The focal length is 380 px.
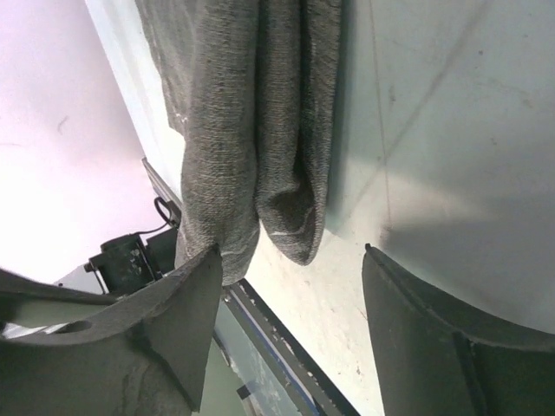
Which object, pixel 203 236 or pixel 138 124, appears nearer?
pixel 203 236

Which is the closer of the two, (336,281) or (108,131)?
(336,281)

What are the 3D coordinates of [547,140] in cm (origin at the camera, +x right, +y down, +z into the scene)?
(5.7, -1.4, 7.6)

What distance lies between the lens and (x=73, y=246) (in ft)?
2.75

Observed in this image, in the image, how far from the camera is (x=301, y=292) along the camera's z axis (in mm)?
261

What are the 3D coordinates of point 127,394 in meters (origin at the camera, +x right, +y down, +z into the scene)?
(-0.025, 0.032, 0.064)

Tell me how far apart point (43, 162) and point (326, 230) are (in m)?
0.74

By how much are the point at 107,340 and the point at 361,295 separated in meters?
0.14

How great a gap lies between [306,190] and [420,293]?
73 mm

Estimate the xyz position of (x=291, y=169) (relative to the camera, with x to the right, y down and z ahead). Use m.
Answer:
(0.006, -0.015, 0.147)

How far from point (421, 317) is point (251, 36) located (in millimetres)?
96

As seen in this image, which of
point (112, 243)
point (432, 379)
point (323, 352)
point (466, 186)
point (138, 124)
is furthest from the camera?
point (138, 124)

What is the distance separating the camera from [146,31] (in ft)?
1.05

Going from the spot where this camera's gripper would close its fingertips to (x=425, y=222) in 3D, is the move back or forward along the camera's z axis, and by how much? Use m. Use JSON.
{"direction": "back", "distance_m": 0.030}

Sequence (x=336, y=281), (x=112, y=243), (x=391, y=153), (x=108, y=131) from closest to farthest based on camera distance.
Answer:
(x=391, y=153), (x=336, y=281), (x=112, y=243), (x=108, y=131)

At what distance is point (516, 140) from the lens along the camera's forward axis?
8.2 centimetres

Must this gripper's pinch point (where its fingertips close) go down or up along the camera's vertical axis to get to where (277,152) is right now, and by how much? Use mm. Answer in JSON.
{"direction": "up", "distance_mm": 37}

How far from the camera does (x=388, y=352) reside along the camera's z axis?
0.336 ft

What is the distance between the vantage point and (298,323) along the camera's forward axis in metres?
0.30

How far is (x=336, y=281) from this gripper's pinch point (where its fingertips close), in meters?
0.06

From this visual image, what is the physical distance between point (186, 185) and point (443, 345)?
105mm

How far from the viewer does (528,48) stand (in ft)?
0.24

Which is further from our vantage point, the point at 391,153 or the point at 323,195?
the point at 323,195

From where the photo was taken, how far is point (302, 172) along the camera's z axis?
0.495ft

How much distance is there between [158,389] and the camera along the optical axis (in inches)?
3.06

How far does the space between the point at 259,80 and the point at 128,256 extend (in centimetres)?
48.2

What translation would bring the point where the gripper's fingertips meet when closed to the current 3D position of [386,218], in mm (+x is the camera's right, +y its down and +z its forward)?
(35, -13, -11)
